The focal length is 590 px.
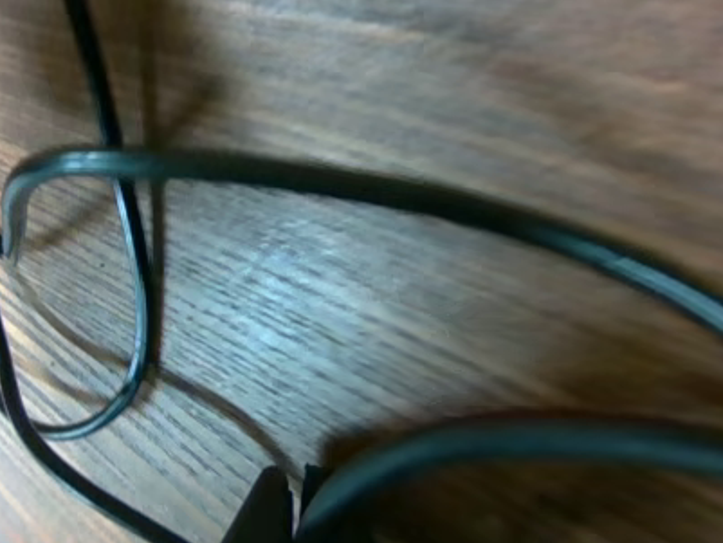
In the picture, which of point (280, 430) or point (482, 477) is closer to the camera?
point (482, 477)

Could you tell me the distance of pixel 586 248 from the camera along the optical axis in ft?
0.208

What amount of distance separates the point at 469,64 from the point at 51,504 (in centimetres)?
17.3

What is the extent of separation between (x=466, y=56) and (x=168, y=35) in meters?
0.048

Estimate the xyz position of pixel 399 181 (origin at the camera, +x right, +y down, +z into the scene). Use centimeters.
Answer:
(0.4, -1.1, 7.3)

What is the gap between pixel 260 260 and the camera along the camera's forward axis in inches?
3.54

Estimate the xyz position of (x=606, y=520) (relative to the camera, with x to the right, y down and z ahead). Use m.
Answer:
(0.028, 0.029, 0.070)

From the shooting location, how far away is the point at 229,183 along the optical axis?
0.290ft

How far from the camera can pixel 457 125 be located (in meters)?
0.068

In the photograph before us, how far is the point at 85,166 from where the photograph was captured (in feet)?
0.340

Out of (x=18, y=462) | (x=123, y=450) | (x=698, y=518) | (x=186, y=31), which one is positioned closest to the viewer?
(x=698, y=518)

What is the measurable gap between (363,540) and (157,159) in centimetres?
6.6

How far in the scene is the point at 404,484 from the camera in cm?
8.4

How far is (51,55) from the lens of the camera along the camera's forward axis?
0.342 ft

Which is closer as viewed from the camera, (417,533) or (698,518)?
(698,518)

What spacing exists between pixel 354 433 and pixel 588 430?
0.116ft

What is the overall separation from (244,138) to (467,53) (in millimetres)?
35

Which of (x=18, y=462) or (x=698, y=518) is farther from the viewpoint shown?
(x=18, y=462)

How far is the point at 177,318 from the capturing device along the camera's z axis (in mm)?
106

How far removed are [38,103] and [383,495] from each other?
0.322ft

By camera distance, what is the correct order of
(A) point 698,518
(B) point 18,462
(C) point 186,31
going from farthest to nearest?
(B) point 18,462 → (C) point 186,31 → (A) point 698,518

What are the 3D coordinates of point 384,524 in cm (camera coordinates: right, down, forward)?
(0.3, 3.9, 9.0)

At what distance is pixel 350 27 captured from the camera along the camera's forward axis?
0.071m
